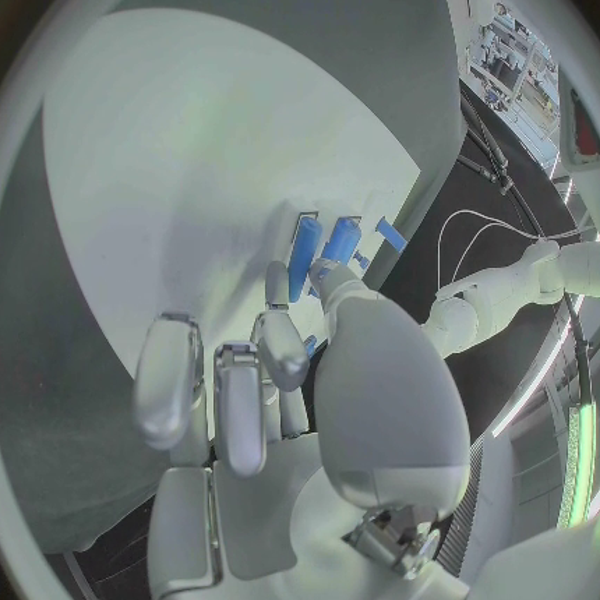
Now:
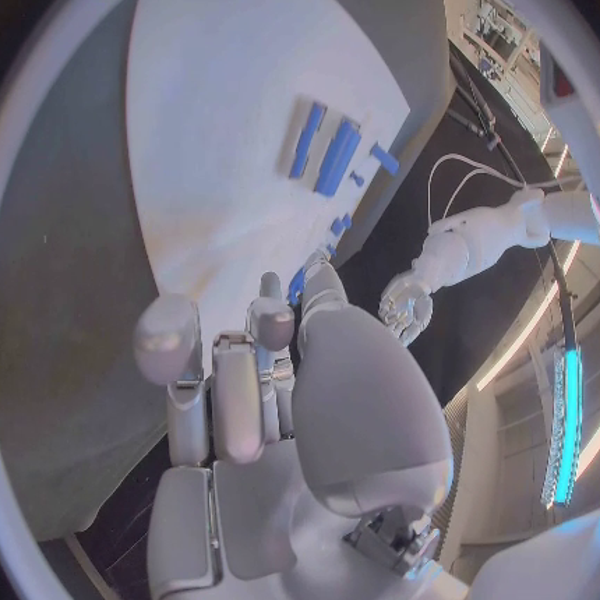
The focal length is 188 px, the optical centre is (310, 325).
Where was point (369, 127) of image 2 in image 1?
[372, 209]
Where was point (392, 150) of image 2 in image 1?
[399, 218]
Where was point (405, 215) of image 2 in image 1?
[416, 271]
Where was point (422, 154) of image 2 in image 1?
[432, 207]
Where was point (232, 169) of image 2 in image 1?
[213, 299]
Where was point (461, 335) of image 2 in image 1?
[474, 389]
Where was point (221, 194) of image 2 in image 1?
[204, 322]
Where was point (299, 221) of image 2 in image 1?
[298, 312]
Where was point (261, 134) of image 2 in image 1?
[241, 259]
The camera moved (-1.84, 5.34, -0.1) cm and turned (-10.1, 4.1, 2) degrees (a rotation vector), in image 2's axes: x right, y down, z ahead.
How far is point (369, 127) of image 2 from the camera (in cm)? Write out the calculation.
In image 1: (372, 209)
Lens distortion: too large to triangulate
Depth ~ 17.9 cm
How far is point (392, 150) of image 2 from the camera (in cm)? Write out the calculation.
In image 1: (399, 218)
Lens distortion: too large to triangulate
Depth ~ 29.0 cm
